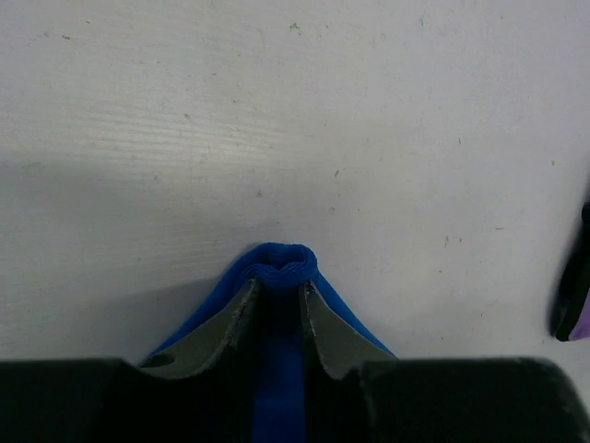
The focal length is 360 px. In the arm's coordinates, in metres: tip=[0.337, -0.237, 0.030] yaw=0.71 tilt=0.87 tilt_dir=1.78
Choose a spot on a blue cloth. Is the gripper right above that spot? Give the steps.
Blue cloth: pixel (283, 267)
Where the gripper would land: (259, 272)
Gap right in the picture: about 0.003 m
Gap up in the picture: about 0.007 m
Picture right, in the arm's axes = (cos(yaw), sin(yaw)) = (cos(0.71), sin(0.71)) = (0.758, 0.652)
Picture up, in the arm's axes = (-sin(yaw), cos(yaw)) = (-0.652, 0.758)
Move = gap right * picture right + gap up * picture up = 0.003 * (0.758, 0.652) + 0.007 * (-0.652, 0.758) = (-0.002, 0.007) m
New position = tip + move = (0.337, -0.237) + (-0.002, 0.007) = (0.335, -0.230) m
Distance to move = sqrt((-0.002)^2 + 0.007^2) = 0.007 m
Lined up (within 0.02 m)? 0.007 < 0.02, so yes
